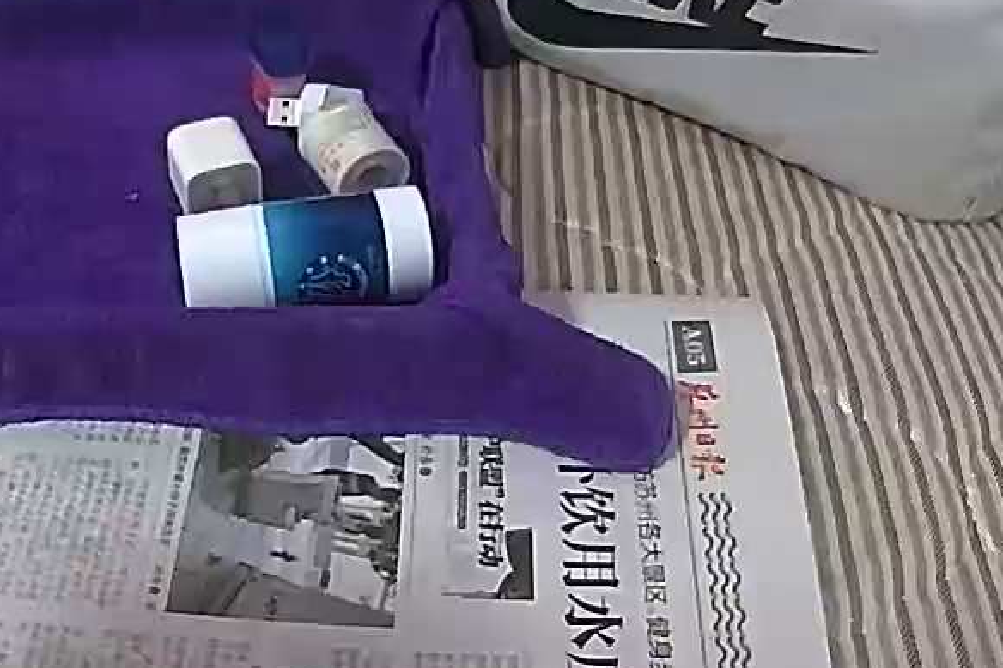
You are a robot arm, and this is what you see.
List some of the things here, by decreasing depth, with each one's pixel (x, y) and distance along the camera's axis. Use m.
1. white power adapter: [212, 165], 0.339 m
2. white blue bottle: [376, 246], 0.311 m

